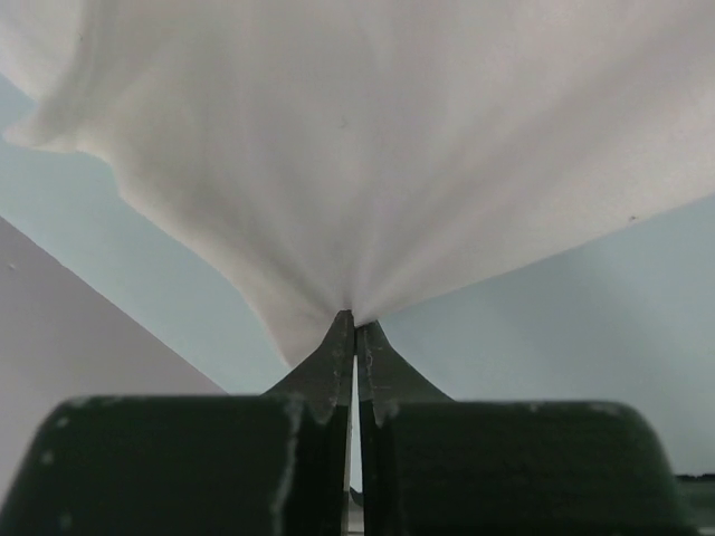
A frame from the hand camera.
<question>Is the separation between the spot at [222, 92] and the camera under 2 inches?</question>
<answer>nope</answer>
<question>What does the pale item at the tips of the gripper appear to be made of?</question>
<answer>Soft woven or knitted fabric</answer>
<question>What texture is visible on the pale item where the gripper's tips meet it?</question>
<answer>Soft creases and folds fan outward from the point where the tips meet.</answer>
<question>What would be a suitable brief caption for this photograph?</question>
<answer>Robotic gripper pinching a pale cloth</answer>
